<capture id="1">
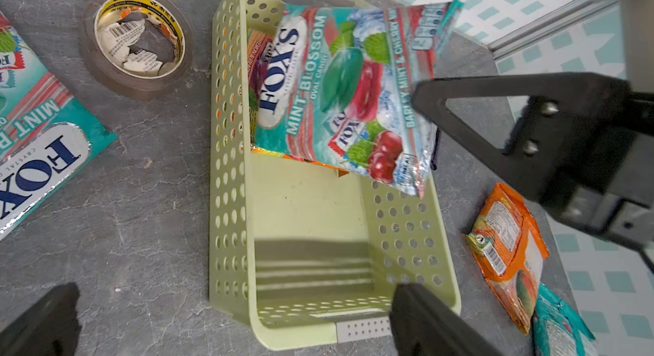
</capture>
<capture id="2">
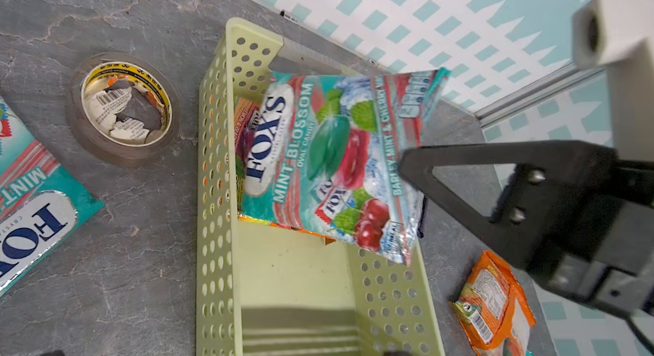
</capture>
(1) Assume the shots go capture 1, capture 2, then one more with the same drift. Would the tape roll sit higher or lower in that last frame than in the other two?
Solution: Lower
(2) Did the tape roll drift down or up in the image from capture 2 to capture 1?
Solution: Up
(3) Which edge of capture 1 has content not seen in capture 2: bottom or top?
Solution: Bottom
